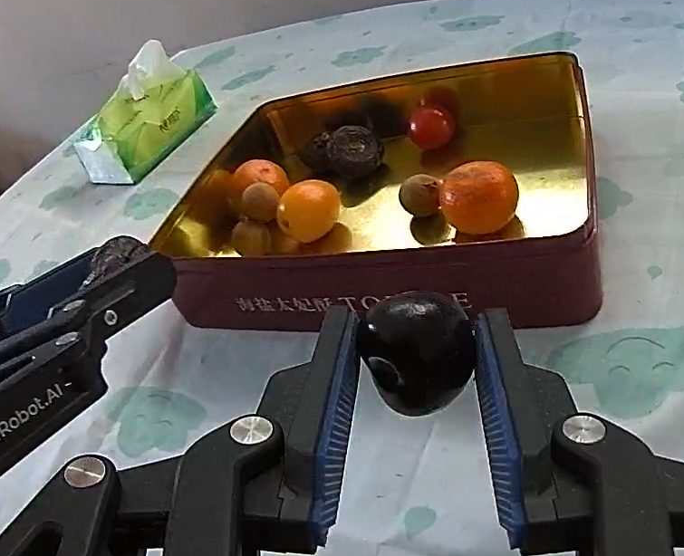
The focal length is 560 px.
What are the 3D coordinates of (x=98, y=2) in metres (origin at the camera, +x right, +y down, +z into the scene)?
(-0.597, -0.611, 1.107)

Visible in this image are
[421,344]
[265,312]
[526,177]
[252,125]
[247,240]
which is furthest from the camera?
[252,125]

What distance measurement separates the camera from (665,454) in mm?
170

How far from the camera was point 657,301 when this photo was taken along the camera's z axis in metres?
0.217

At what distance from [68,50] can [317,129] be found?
1.253 m

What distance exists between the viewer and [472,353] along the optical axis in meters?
0.112

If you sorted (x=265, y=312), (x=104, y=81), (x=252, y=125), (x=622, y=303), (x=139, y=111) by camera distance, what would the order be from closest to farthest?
(x=622, y=303)
(x=265, y=312)
(x=252, y=125)
(x=139, y=111)
(x=104, y=81)

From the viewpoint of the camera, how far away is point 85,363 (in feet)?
0.472

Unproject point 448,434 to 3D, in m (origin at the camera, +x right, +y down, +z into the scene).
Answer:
(0.041, 0.063, 0.215)

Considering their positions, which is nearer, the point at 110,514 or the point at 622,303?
the point at 110,514

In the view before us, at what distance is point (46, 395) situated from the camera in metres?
0.133

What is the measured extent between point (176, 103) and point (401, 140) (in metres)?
0.269

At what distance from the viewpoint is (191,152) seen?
1.710 feet

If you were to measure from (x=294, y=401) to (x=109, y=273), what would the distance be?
0.128m

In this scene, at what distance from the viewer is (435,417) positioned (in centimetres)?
22.3

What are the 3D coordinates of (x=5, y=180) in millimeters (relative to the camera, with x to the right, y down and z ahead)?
(-1612, -383, 2282)

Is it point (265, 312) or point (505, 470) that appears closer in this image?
point (505, 470)

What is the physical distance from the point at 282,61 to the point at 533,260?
20.48 inches

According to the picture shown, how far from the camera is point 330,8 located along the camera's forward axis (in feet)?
2.741

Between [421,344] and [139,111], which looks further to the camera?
[139,111]

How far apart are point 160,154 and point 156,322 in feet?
0.821

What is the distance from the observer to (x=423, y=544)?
0.607 feet

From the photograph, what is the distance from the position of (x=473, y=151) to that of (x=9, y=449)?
31.5 cm
